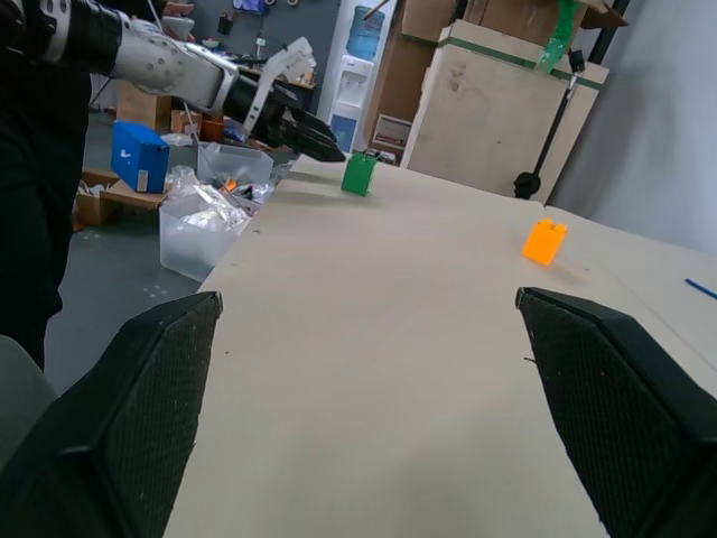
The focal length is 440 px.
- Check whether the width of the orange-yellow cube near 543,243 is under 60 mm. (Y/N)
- Y.
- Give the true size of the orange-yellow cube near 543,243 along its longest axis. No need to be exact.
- 47 mm.
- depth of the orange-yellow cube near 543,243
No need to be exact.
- 476 mm.
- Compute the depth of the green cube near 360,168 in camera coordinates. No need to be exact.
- 515 mm.
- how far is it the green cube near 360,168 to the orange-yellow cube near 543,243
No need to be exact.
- 221 mm.
